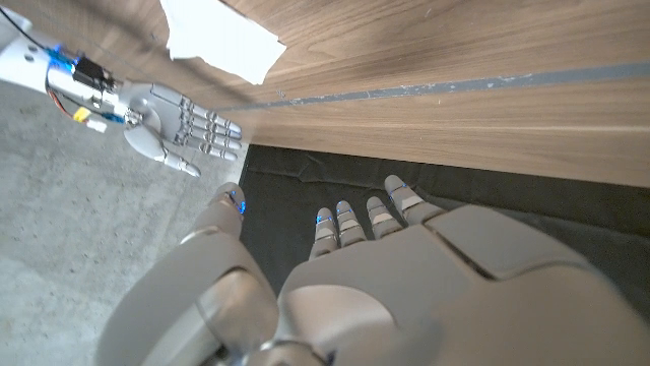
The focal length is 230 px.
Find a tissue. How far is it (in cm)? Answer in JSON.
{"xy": [218, 36], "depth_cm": 32.7}
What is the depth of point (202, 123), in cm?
42.3
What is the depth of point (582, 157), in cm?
32.3
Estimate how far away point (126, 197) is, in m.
0.754
